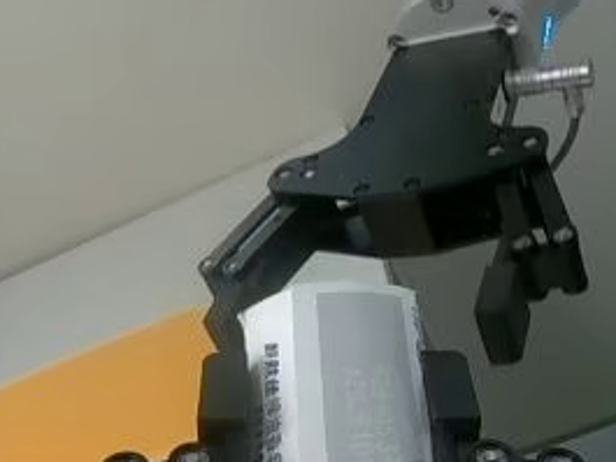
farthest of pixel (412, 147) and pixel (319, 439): pixel (412, 147)
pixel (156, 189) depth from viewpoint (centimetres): 98.4
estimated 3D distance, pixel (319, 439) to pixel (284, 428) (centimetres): 0.7
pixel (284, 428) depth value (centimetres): 15.7
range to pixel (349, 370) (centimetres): 16.3
